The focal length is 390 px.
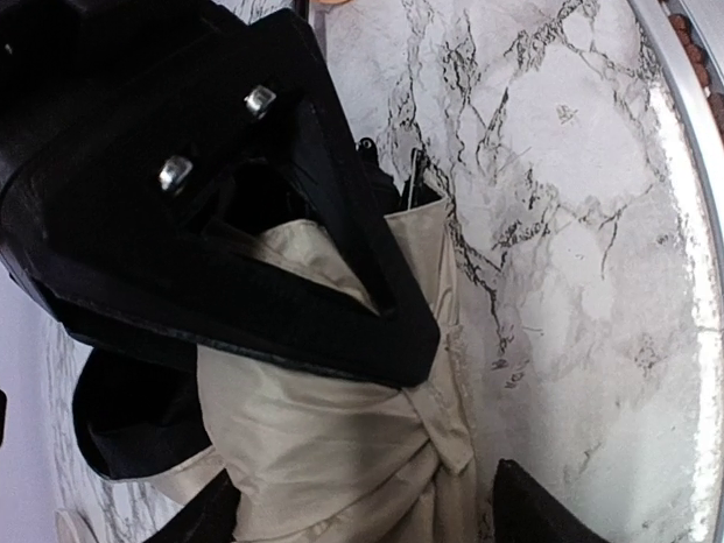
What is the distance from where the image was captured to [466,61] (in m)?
0.12

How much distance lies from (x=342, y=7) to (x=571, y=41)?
0.374 ft

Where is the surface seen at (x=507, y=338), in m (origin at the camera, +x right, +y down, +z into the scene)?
(0.042, 0.019, 0.107)

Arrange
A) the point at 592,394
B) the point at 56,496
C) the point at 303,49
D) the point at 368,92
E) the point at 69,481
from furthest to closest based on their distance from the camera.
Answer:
the point at 56,496, the point at 69,481, the point at 368,92, the point at 592,394, the point at 303,49

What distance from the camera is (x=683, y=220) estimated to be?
8.2 centimetres

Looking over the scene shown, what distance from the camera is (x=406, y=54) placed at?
0.14 m

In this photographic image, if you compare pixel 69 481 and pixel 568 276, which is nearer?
pixel 568 276

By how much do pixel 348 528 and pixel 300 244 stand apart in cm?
6.0

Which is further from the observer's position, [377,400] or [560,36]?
[560,36]

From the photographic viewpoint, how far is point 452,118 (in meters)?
0.12

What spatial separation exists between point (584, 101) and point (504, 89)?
0.090 feet

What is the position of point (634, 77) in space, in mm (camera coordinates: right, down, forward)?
(83, -60, 91)

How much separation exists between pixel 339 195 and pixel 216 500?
70 millimetres

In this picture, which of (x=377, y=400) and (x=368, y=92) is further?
(x=368, y=92)

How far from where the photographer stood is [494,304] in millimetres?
111

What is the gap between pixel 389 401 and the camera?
0.08 meters

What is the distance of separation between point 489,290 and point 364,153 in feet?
0.22

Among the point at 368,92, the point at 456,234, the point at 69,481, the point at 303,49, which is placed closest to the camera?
the point at 303,49

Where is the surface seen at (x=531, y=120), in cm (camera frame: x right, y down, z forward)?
(5.3, -4.8, 11.0)

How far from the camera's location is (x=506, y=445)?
10.2cm

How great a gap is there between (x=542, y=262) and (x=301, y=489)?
86 millimetres

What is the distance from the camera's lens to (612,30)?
9.5cm

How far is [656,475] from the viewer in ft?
0.25
